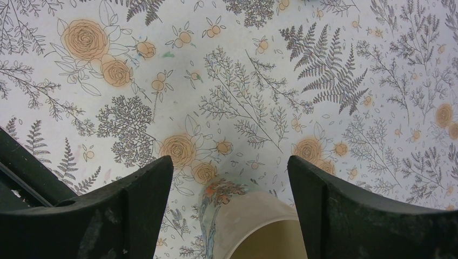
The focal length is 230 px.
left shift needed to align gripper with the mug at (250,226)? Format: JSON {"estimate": false}
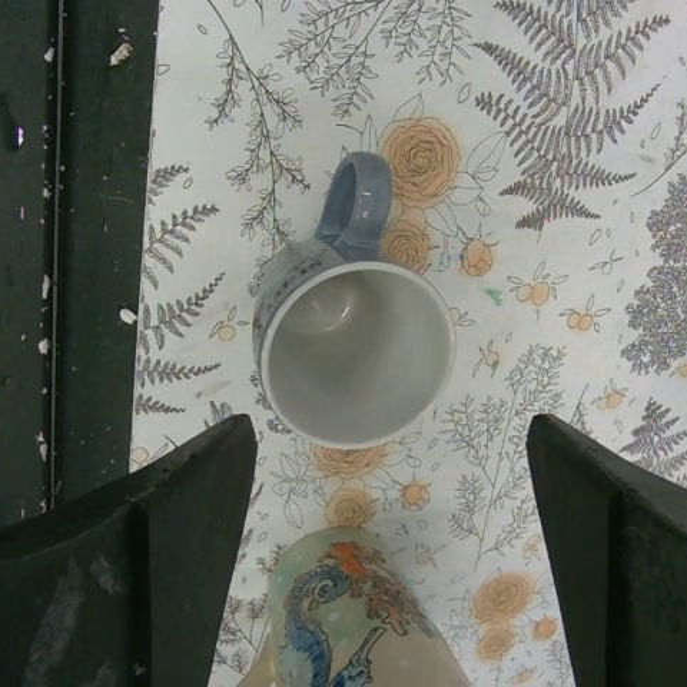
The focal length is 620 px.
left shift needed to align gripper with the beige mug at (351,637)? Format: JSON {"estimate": true}
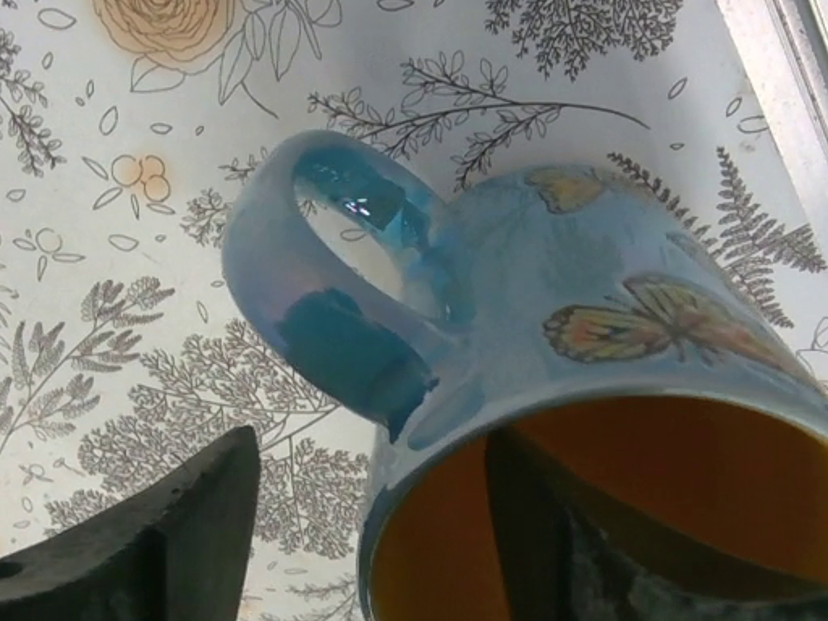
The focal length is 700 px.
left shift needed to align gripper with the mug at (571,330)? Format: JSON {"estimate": false}
